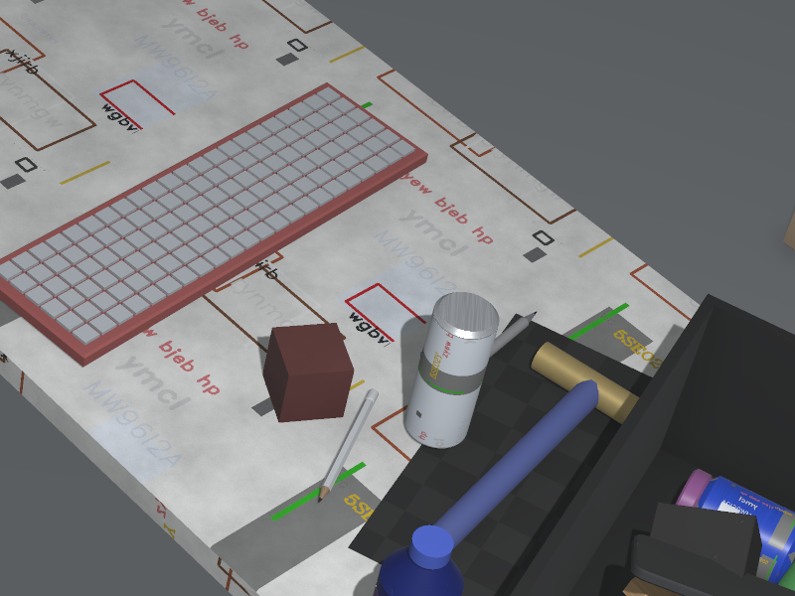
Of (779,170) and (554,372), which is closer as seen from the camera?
(554,372)

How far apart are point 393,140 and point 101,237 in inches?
12.41

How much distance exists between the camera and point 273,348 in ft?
6.220

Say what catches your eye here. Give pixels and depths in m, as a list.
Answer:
- pencil (348, 443): 1.882 m
- hammer (541, 436): 1.903 m

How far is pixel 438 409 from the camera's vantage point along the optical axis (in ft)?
6.144

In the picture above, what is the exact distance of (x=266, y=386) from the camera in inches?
75.71

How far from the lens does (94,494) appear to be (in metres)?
2.910

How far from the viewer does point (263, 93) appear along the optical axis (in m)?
2.206

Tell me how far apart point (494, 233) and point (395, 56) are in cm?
160.5

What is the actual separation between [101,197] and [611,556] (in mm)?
561

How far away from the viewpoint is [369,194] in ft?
6.953

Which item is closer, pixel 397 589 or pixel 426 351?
pixel 397 589

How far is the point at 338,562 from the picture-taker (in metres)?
1.800

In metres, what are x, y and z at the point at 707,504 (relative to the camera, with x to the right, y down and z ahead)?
(0.243, 0.162, 1.833)

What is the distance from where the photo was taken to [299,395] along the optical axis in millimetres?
1880

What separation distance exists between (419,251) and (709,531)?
1.542 feet

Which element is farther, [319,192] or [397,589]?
[319,192]

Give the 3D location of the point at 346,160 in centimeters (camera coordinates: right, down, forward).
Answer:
(-4.7, -12.6, 213.0)
